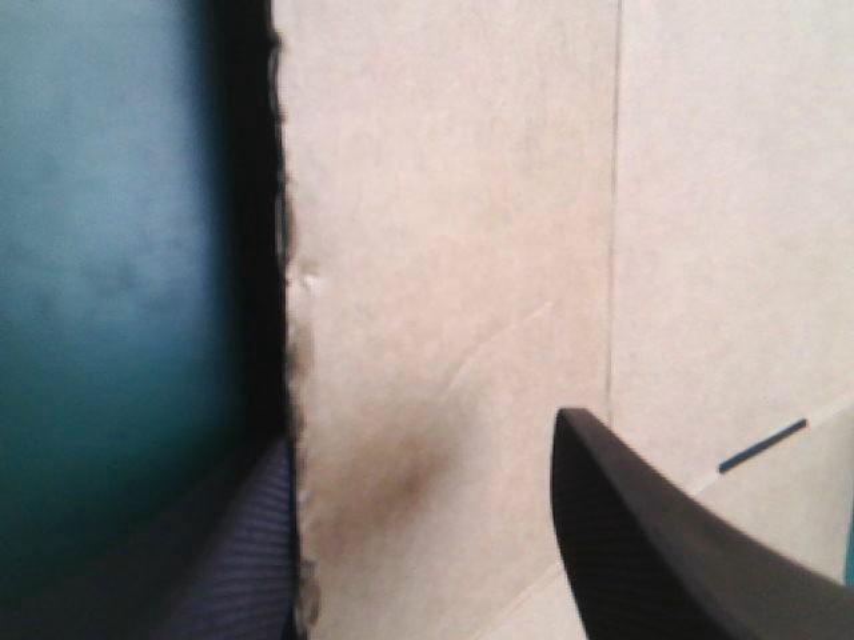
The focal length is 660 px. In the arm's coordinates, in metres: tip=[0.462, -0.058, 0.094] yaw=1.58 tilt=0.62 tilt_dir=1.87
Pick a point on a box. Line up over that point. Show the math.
Box: pixel (454, 200)
Spot straight below the gripper: (403, 443)
Offset right in the image ≈ 0.012 m
Offset up in the image ≈ 0.046 m
Image right, in the arm's axes = (cos(yaw), sin(yaw)) = (cos(1.58), sin(1.58)) = (-0.009, 1.000)
Image up, in the arm's axes = (-sin(yaw), cos(yaw)) = (-1.000, -0.009)
Move = offset right × image right + offset up × image up = 0.012 × (-0.009, 1.000) + 0.046 × (-1.000, -0.009) = (-0.046, 0.012) m
Target = tip + move = (0.462, -0.058) + (-0.046, 0.012) = (0.416, -0.046) m
Length of the move = √((-0.046)² + 0.012²) = 0.048 m
Lined up before the move (within 0.02 m)? 0.048 ≥ 0.02, so no
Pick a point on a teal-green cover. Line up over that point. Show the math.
Teal-green cover: pixel (120, 266)
Spot straight below the gripper: (403, 443)
Offset right in the image ≈ -0.047 m
Offset up in the image ≈ 0.040 m
Image right, in the arm's axes = (cos(yaw), sin(yaw)) = (cos(1.58), sin(1.58)) = (-0.009, 1.000)
Image up, in the arm's axes = (-sin(yaw), cos(yaw)) = (-1.000, -0.009)
Move = offset right × image right + offset up × image up = -0.047 × (-0.009, 1.000) + 0.040 × (-1.000, -0.009) = (-0.040, -0.047) m
Target = tip + move = (0.462, -0.058) + (-0.040, -0.047) = (0.422, -0.105) m
Length of the move = √((-0.040)² + (-0.047)²) = 0.062 m
Lined up before the move (within 0.02 m)? 0.062 ≥ 0.02, so no
